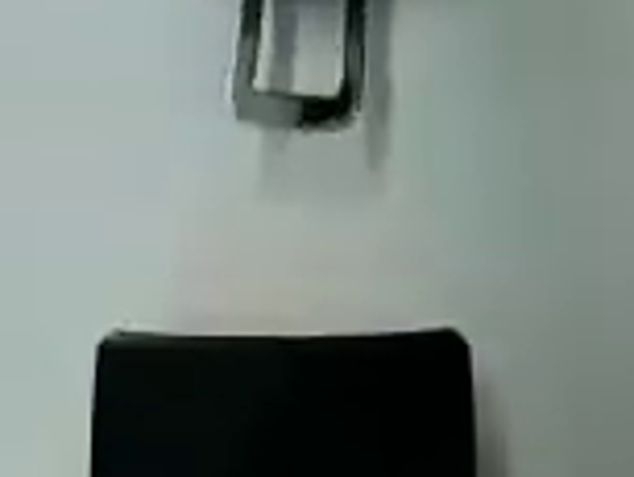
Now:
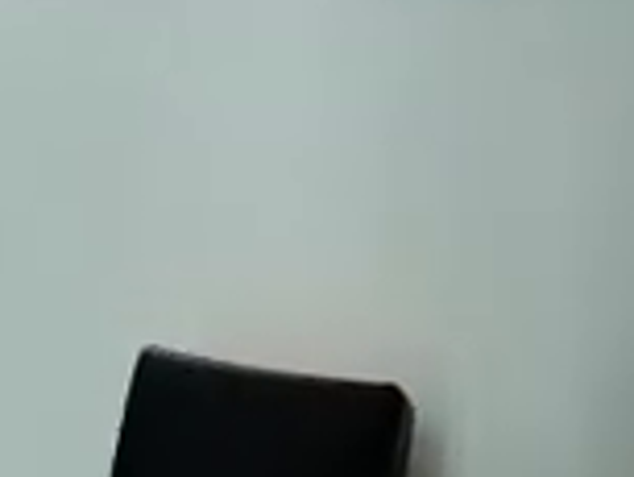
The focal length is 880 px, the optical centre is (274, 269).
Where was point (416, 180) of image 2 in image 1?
out of view
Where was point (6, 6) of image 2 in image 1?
out of view
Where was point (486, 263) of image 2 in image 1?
out of view
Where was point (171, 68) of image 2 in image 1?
out of view
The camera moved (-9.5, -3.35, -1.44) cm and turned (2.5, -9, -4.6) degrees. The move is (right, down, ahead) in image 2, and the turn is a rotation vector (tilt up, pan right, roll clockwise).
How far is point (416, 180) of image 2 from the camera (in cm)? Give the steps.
Same point in image 1: out of view, so can't triangulate
Depth by eye ≈ 19.2 cm
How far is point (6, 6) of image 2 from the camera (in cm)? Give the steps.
Same point in image 1: out of view, so can't triangulate
Depth by eye ≈ 23.2 cm
